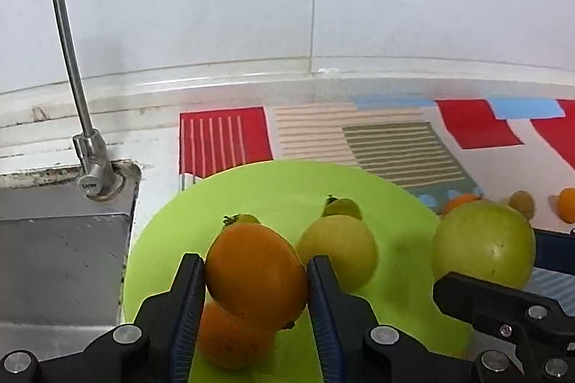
Prompt: Which would be the incorrect pick if the instruction was 'take the one on the left in this view', the orange near column 254, row 271 or the pale yellow fruit near column 342, row 238?
1: the orange
2: the pale yellow fruit
Response: 2

Prompt: An instruction says 'move ___ from the pale yellow fruit near column 342, row 238 to reach the orange near column 254, row 271' in the camera's view. Which word would make it wrong, right or left?
1: right
2: left
Response: 1

Prompt: In a depth map from this camera where larger values mean farther, would the orange near column 254, row 271 have a larger value than the pale yellow fruit near column 342, row 238?
1: yes
2: no
Response: 2

Prompt: Rebuilding this photo as paper cutout layers, should the pale yellow fruit near column 342, row 238 be placed in front of the orange near column 254, row 271?
1: no
2: yes
Response: 1

